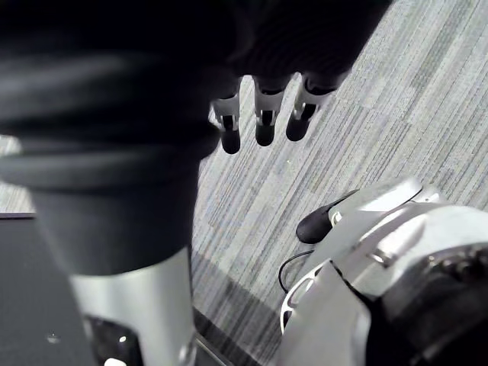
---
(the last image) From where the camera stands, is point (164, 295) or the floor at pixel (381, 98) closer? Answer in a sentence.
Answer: Point (164, 295) sits closer.
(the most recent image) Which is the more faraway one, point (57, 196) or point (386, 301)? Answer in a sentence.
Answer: Point (386, 301) is farther.
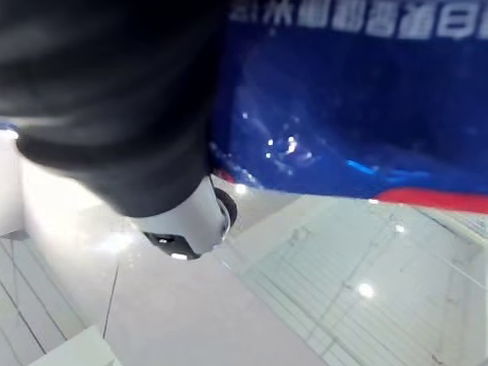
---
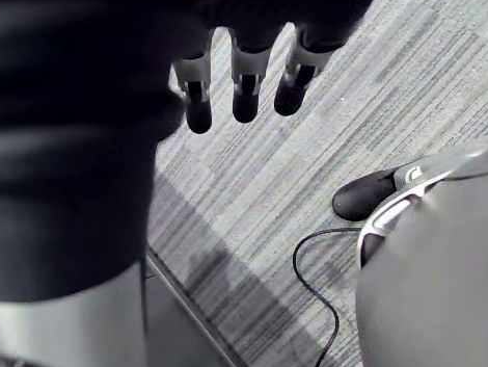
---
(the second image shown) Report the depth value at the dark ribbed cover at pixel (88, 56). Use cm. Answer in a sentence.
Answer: It's 4.8 centimeters away.
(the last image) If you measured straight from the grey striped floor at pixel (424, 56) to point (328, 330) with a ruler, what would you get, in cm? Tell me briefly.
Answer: Best guess: 51.9 centimeters.
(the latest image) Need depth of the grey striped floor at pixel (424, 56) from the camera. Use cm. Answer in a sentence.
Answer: It's 58.4 centimeters away.
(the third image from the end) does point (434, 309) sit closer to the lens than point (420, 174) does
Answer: yes
